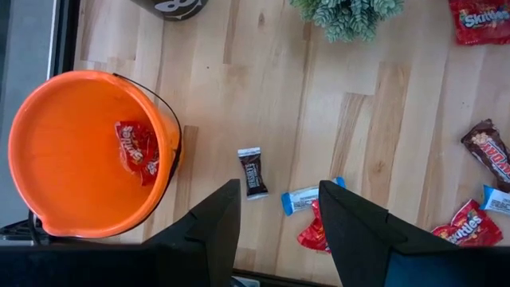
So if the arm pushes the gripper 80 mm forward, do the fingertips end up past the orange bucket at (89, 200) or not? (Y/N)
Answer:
N
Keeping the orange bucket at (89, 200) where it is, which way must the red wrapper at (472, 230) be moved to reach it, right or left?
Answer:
Left
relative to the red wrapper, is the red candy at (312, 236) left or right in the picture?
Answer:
Left
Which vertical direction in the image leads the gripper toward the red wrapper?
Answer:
Down
